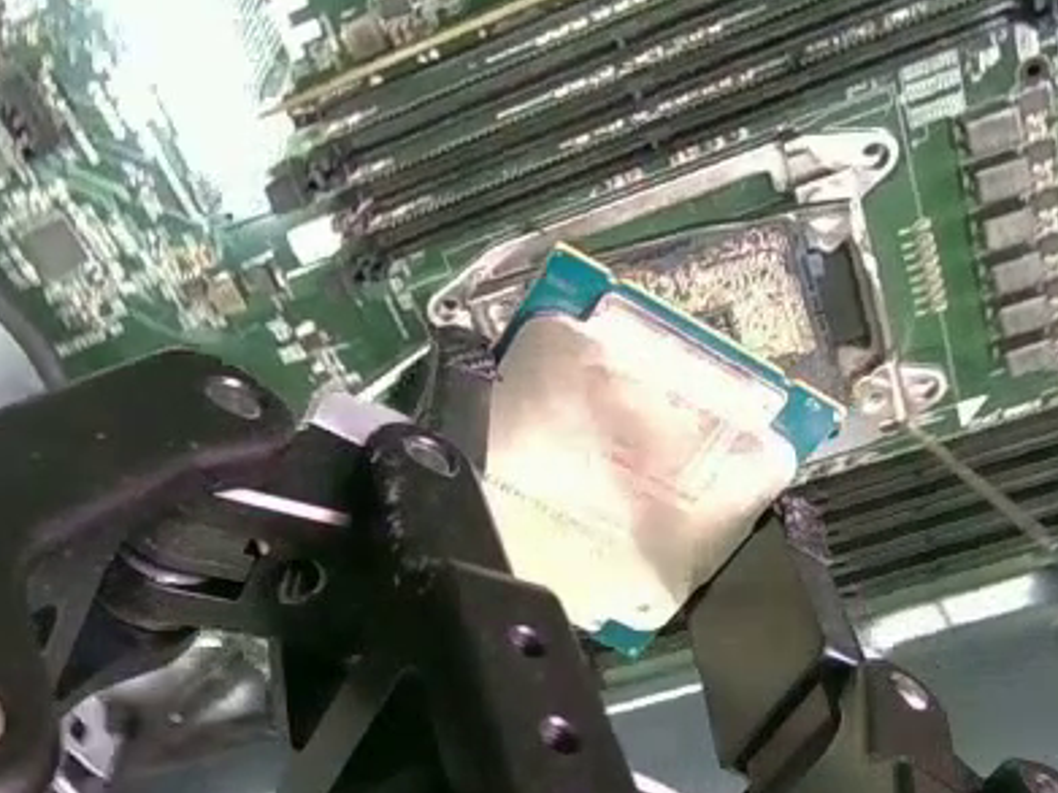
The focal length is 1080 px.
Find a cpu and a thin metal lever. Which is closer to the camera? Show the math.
Cpu: at (634, 464), depth ≈ 14.4 cm
Thin metal lever: at (972, 480), depth ≈ 25.7 cm
Depths: 14.4 < 25.7
Answer: cpu
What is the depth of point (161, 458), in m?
0.090
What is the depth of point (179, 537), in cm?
9.8
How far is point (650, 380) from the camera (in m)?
0.137
